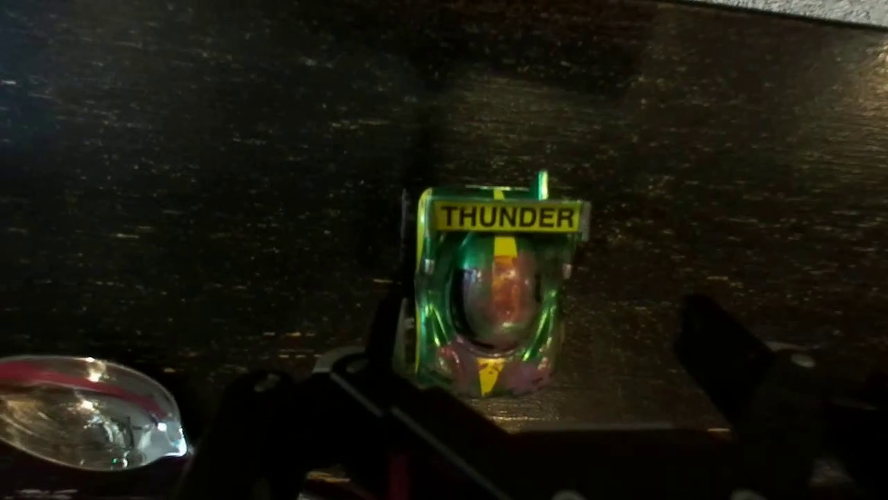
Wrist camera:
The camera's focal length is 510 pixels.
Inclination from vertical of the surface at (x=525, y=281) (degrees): 74
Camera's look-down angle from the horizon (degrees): 82
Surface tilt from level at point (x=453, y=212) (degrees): 8
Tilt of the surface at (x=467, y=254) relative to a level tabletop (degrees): 24
